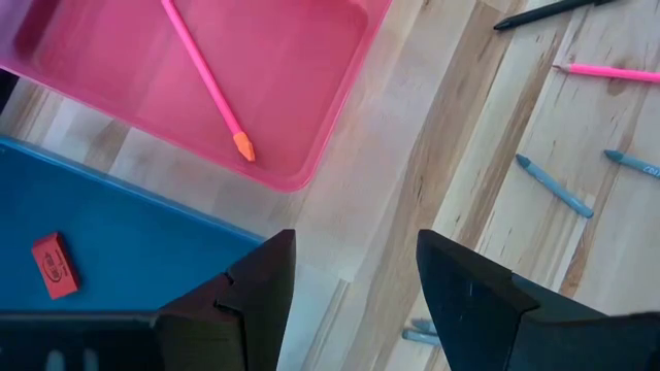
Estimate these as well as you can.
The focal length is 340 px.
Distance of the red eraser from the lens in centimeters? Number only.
26.0
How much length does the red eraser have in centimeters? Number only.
5.0
